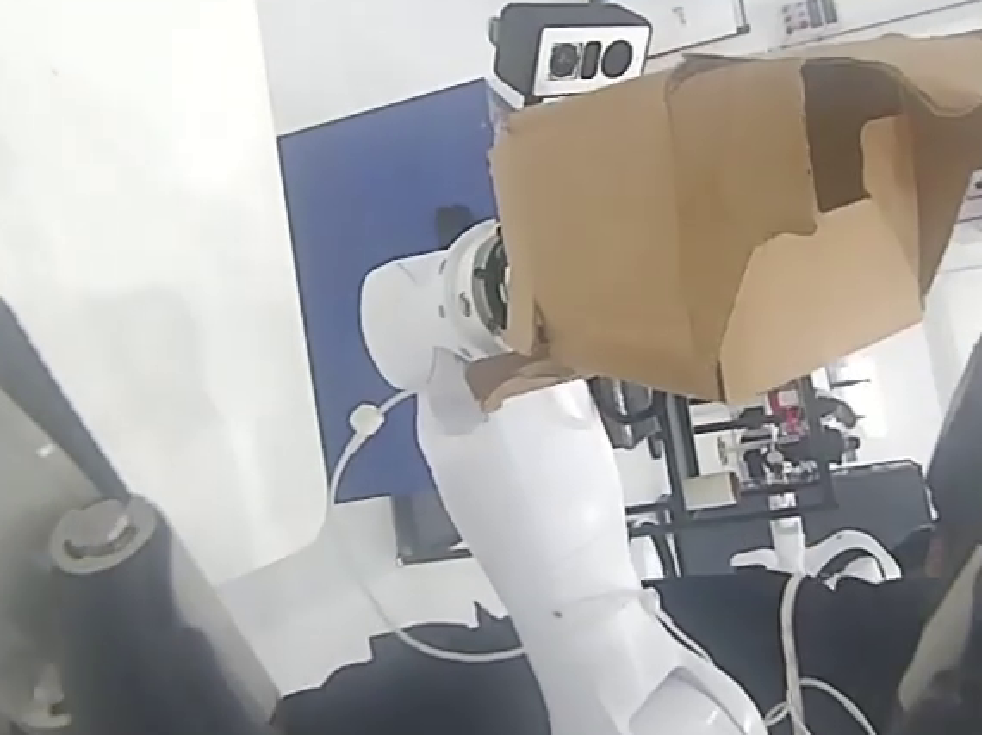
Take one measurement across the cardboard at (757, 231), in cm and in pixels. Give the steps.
Actual size ≈ 7.8 cm
Edges: (739, 59), (775, 386)
Size in pixels = √((775 - 739)² + (386 - 59)²) = 329 px
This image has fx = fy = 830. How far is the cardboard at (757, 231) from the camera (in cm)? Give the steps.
Distance = focal length × actual size / size in pixels = 830 × 7.8 / 329 = 19.7 cm
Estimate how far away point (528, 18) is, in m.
0.35
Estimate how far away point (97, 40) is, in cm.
54.2
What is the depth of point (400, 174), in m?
0.85
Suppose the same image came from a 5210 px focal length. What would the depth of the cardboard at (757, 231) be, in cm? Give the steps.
Distance = focal length × actual size / size in pixels = 5210 × 7.8 / 329 = 123.5 cm
